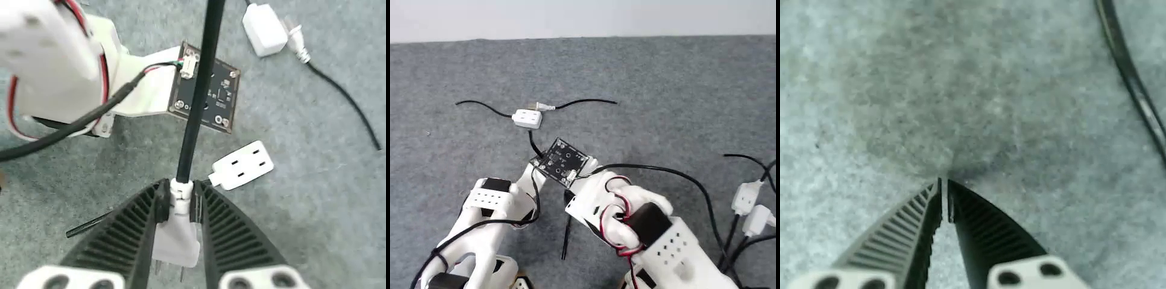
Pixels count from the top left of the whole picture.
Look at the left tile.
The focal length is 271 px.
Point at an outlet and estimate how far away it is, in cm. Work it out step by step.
Location: (243, 165)
Edge pixels: (211, 182), (268, 153)
Size in pixels = sqrt((268 - 211)**2 + (182 - 153)**2) = 64 px
Real size ~ 5.9 cm
Depth = focal length * real size / size in pixels = 271 * 5.9 / 64 = 25.0 cm
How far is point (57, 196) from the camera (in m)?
0.228
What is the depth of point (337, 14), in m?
0.335
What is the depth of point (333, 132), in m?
0.296
